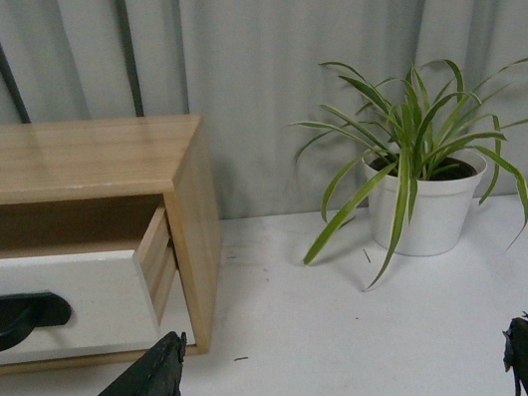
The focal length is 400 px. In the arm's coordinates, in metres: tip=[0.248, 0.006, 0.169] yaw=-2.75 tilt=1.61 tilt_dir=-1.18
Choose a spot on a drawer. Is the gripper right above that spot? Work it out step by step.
Drawer: pixel (77, 300)
Where the gripper would land: below the image
Error right in the image ≈ -0.163 m
Error up in the image ≈ 0.146 m
Image right, in the arm's axes = (cos(yaw), sin(yaw)) = (cos(-2.75), sin(-2.75)) = (-0.924, -0.382)
Image up, in the arm's axes = (-sin(yaw), cos(yaw)) = (0.382, -0.924)
Move = error right · image right + error up · image up = -0.163 · (-0.924, -0.382) + 0.146 · (0.382, -0.924) = (0.206, -0.073) m
New position = tip + move = (0.248, 0.006) + (0.206, -0.073) = (0.454, -0.067) m
Distance to move = √(0.206² + (-0.073)²) = 0.219 m
Lined up (within 0.02 m)? 0.219 ≥ 0.02, so no
